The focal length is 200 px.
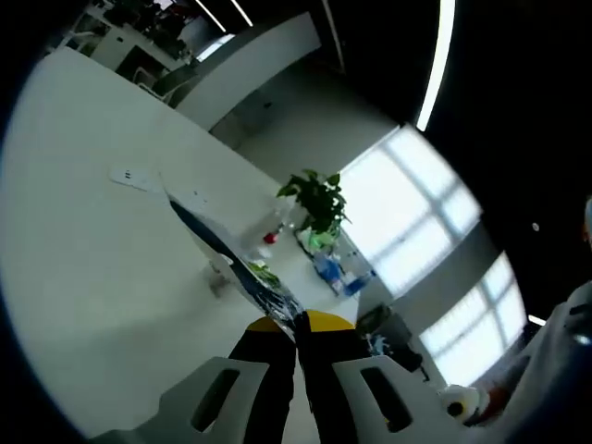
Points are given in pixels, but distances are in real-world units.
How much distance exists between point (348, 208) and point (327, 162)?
67.9 cm

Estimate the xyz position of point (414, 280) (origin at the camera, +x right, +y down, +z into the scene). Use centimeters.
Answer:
(141.6, 72.0, 203.3)

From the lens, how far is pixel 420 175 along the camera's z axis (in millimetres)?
2173

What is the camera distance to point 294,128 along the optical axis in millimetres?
2695

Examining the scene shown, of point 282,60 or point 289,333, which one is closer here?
point 289,333

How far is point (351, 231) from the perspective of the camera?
2.339 metres

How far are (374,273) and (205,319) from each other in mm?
956

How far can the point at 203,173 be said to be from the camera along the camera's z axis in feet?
1.803

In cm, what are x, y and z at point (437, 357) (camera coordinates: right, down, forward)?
(188.6, 185.6, 168.9)

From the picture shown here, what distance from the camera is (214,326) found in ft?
0.787

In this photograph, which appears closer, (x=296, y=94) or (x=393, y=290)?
(x=393, y=290)

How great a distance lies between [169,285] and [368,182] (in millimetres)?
2451

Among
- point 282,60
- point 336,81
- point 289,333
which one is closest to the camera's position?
point 289,333

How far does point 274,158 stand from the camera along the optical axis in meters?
2.714

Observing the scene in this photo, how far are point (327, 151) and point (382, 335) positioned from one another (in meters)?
2.312

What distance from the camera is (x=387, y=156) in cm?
232.2

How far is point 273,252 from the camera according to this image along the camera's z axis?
0.623 metres

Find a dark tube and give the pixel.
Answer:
(236,265)
